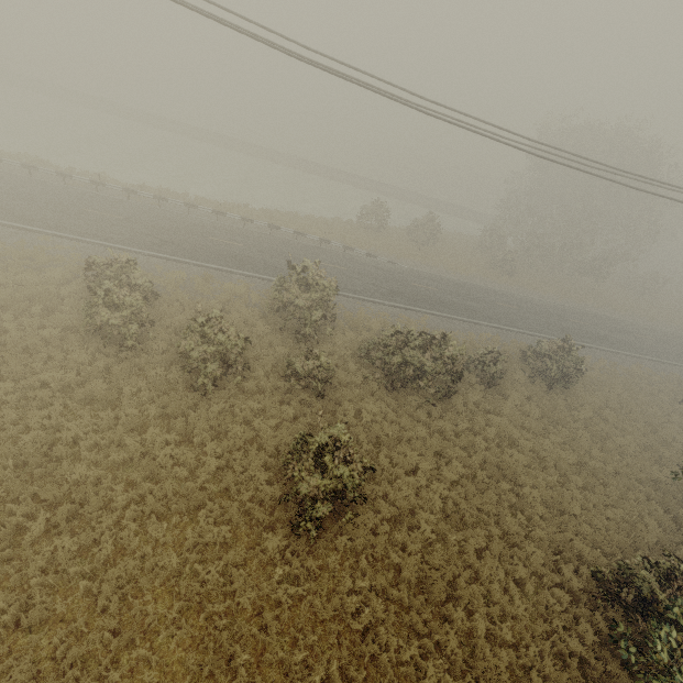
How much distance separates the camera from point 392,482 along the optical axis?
41.4 ft

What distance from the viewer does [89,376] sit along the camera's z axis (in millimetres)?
12383

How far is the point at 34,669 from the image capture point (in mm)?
6700

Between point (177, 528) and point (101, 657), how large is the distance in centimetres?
274

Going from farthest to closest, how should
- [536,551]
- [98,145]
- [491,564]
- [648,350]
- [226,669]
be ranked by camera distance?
[98,145] > [648,350] > [536,551] > [491,564] > [226,669]

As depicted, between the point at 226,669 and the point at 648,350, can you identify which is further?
the point at 648,350

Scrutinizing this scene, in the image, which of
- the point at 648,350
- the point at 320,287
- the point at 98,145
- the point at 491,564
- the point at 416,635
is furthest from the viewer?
the point at 98,145

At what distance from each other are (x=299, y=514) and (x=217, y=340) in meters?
6.56

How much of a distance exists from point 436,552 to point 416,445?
12.4 feet

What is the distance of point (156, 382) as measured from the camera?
12963 mm

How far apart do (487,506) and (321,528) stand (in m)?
6.14

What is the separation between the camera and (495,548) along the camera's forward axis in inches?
443

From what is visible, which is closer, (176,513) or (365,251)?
(176,513)

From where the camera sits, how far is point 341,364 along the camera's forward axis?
17002 mm

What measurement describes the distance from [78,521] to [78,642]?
105 inches

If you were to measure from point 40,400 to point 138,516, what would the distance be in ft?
16.5

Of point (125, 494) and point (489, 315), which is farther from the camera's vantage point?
point (489, 315)
